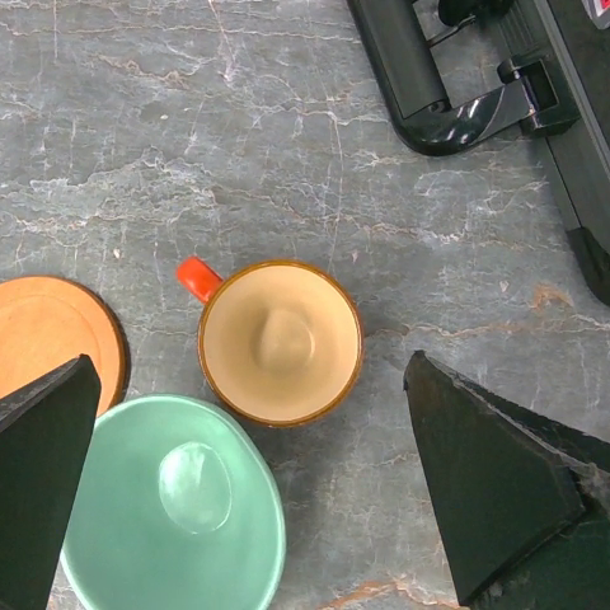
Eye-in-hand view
Of the brown cup at (280, 320) and the teal cup at (174, 536), the one with the larger depth is the teal cup.
The brown cup at (280, 320) has a width of 6.3 cm.
